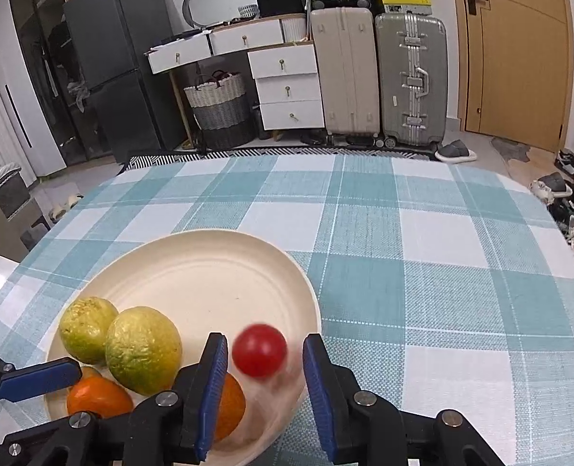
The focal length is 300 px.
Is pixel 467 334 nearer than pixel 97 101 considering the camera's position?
Yes

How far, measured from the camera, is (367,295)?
207mm

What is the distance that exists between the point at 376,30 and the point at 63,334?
5.454ft

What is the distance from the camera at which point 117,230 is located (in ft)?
1.142

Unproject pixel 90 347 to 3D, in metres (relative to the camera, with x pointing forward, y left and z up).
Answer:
(0.150, 0.129, -0.072)

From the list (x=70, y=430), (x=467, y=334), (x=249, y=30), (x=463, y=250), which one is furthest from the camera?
(x=249, y=30)

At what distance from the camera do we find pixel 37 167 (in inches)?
97.10

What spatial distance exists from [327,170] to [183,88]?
1.893 metres

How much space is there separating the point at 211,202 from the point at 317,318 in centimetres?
24.1

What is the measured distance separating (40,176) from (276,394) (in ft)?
12.596

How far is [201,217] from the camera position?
1.092 feet

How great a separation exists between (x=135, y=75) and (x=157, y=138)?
50.8cm

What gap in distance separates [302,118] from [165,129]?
96.6 cm

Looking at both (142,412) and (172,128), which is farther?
(172,128)

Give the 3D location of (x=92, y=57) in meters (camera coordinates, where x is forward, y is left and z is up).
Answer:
(1.502, 1.342, 1.343)

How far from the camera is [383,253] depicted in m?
0.241

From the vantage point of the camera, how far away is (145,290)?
23.0 cm

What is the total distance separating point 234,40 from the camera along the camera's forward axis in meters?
1.411

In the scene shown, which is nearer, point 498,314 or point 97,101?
point 498,314

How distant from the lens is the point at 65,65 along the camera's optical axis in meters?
1.678

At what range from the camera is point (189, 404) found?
0.218 ft

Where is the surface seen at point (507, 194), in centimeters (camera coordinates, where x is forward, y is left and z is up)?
(30.1, -28.6, 6.1)

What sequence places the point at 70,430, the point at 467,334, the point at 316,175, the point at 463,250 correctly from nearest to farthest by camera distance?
the point at 70,430 → the point at 467,334 → the point at 463,250 → the point at 316,175
